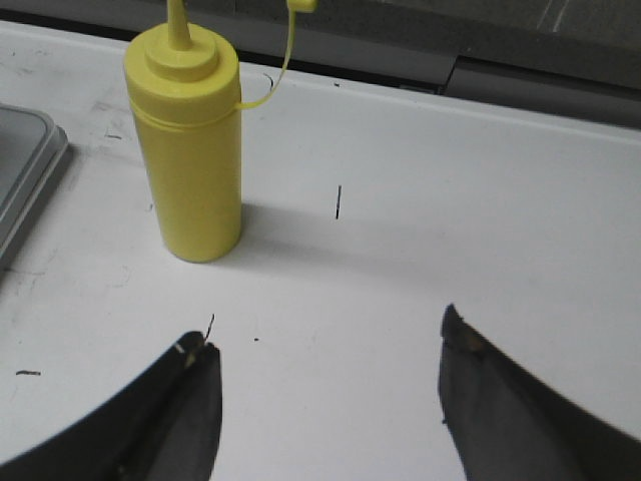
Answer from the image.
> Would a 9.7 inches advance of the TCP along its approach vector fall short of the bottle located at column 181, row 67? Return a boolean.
false
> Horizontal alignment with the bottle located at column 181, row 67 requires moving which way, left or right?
left
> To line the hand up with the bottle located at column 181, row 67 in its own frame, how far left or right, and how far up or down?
left: 2.9 inches, up: 2.3 inches
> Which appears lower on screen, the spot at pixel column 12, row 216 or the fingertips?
the fingertips
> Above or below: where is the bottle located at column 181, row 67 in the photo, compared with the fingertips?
above
